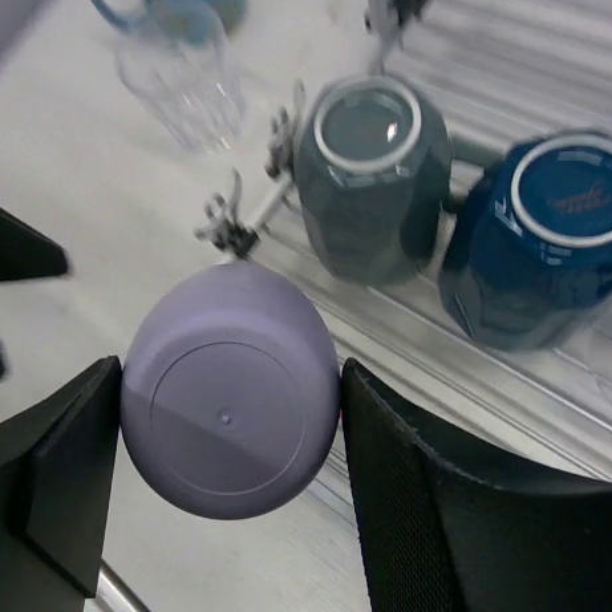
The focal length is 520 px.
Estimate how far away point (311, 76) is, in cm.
43.7
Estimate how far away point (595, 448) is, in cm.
30.4
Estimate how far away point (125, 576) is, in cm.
36.0
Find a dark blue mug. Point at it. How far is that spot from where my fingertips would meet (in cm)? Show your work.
Where the fingertips would meet: pixel (228, 364), depth ≈ 14.9 cm
Dark blue mug: pixel (548, 239), depth ≈ 19.5 cm
Ahead = object depth − fingertip depth = 19.5 − 14.9 = 4.6 cm
Right of the fingertips ≈ 12.0 cm
Down from the fingertips ≈ -4.1 cm
Distance = √(ahead² + right² + down²) = √(4.6² + 12.0² + (-4.1)²) = 13.5 cm
